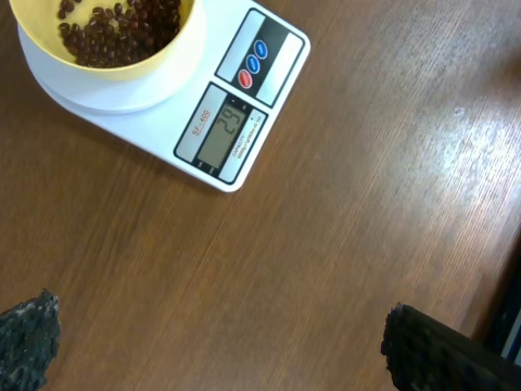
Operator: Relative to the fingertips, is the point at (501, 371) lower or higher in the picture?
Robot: lower
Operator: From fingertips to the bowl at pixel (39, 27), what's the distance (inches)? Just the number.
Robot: 9.4
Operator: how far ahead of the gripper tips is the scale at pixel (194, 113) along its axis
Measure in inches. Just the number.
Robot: 8.4
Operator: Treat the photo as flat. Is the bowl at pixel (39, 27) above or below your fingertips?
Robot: above
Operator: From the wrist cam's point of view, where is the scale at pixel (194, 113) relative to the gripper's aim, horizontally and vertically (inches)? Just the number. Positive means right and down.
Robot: -1.0, -0.3
